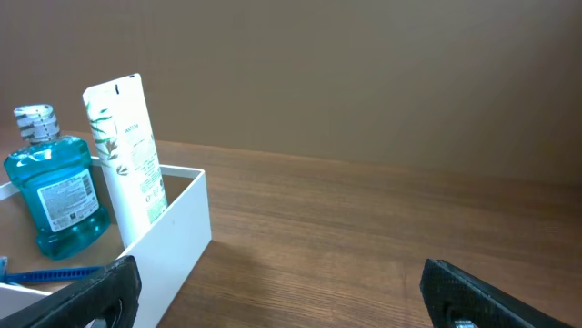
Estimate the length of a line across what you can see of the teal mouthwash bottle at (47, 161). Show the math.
Real size ≈ 17.1 cm
Endpoints: (24, 107), (85, 247)
Size in pixels = √((85 − 24)² + (247 − 107)²) = 153 px
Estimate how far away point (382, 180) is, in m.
0.550
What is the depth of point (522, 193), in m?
0.525
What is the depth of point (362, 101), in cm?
56.4
